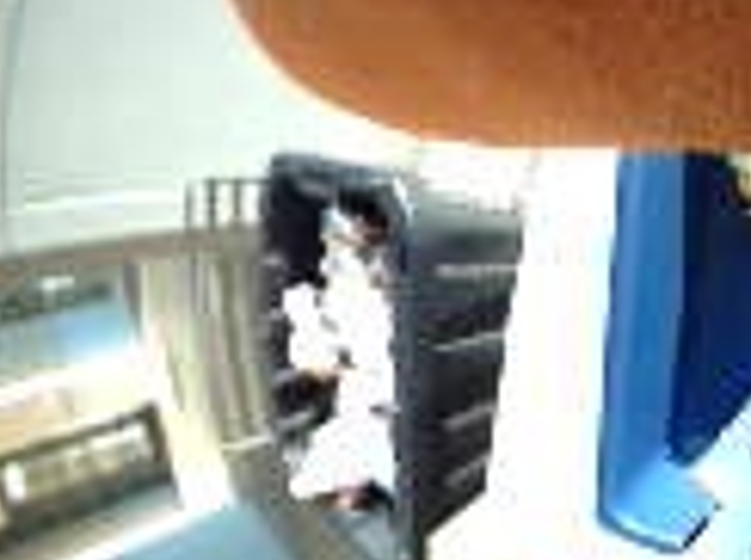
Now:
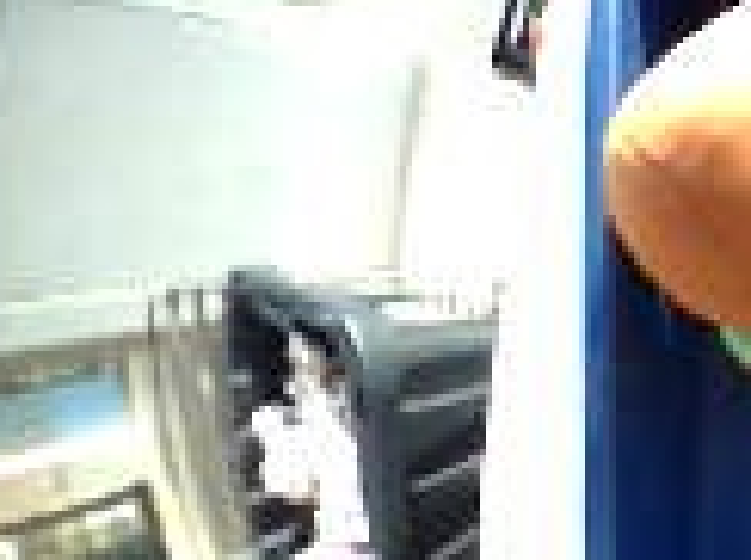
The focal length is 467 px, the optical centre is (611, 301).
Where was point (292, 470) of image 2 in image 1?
[319, 346]
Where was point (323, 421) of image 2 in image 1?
[355, 291]
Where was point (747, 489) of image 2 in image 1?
[742, 311]
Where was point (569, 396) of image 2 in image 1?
[596, 234]
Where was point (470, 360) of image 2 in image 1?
[498, 241]
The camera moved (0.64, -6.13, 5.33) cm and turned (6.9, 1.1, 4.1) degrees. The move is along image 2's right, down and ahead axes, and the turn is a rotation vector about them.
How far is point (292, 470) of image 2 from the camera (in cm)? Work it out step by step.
Match in image 1: (319, 346)
Lens distortion: too large to triangulate
Estimated depth: about 53.5 cm
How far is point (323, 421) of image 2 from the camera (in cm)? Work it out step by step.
Match in image 1: (355, 291)
Lens distortion: too large to triangulate
Estimated depth: about 45.7 cm
